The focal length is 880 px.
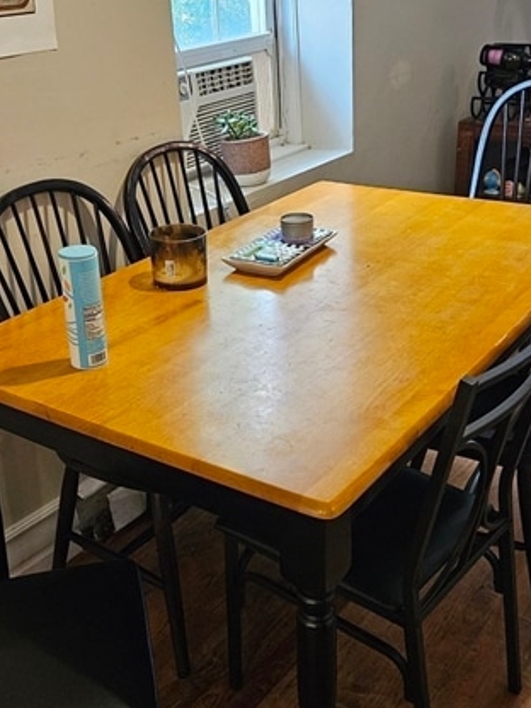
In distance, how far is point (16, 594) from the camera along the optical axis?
4.52ft

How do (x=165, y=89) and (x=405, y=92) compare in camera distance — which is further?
(x=405, y=92)

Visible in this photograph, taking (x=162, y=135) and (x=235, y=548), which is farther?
(x=162, y=135)

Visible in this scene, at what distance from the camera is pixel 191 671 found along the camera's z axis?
1.80 metres

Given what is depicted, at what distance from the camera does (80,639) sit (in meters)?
1.29

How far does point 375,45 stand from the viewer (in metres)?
2.96

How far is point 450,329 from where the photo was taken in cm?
148

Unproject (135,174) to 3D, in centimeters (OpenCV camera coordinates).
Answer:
(-31, -43, 206)

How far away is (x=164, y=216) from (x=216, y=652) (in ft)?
3.44

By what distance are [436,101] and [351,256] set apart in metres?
1.80

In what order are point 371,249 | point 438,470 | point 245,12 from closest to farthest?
1. point 438,470
2. point 371,249
3. point 245,12

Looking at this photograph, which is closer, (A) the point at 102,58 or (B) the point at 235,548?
(B) the point at 235,548

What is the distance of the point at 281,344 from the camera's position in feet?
4.78

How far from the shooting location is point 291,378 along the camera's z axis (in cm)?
135

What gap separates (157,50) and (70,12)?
0.94ft

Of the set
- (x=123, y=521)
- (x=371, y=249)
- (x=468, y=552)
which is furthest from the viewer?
(x=123, y=521)

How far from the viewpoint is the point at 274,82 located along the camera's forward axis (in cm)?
294

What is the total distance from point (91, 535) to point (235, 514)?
1.05 metres

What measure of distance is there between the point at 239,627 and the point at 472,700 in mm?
465

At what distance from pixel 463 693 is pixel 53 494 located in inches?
40.3

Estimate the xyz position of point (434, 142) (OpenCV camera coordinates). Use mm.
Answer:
(657, -827, 3420)

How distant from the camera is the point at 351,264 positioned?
1.79 m

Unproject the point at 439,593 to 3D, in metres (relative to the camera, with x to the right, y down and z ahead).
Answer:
(0.28, 0.38, 1.43)
